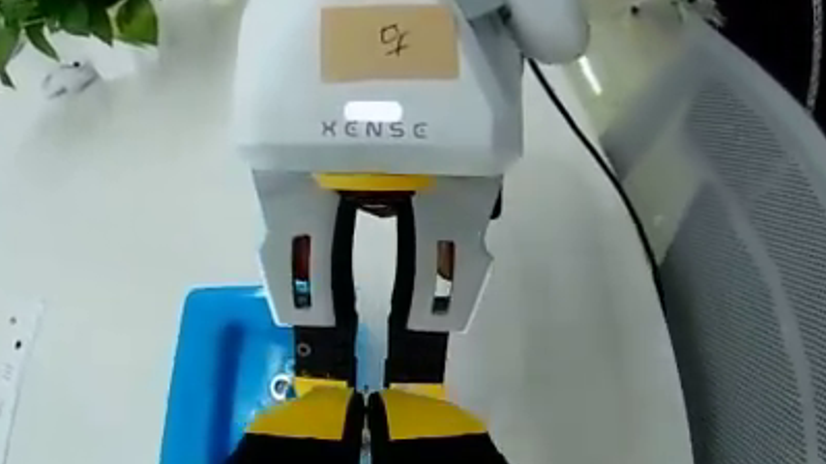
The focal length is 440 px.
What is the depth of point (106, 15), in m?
0.461
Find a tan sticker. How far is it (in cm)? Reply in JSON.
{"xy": [375, 40], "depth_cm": 7.7}
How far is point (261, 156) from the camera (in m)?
0.082
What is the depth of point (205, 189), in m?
0.422
